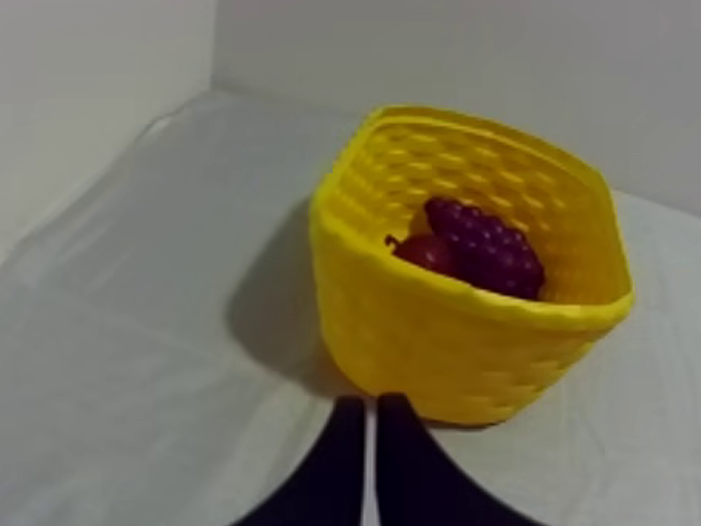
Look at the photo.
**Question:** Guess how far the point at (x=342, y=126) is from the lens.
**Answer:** 68.9cm

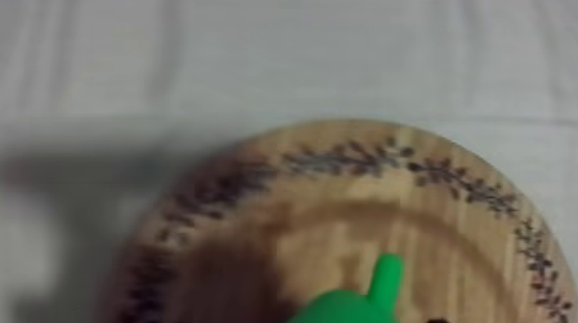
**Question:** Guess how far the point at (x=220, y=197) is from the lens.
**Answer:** 30.4cm

